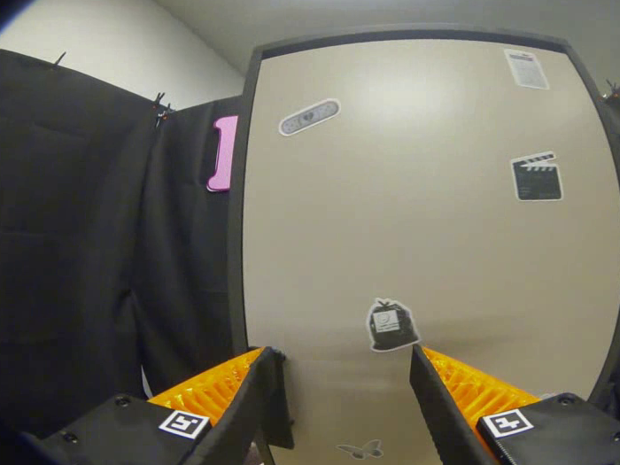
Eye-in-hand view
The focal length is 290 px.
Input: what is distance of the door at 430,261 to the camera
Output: 21.0 cm.
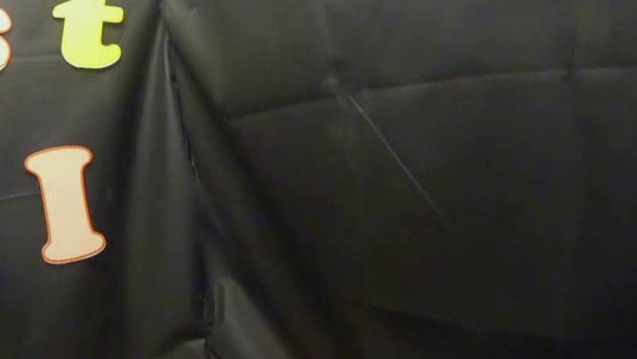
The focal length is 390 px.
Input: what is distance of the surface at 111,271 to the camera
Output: 83.3 cm.
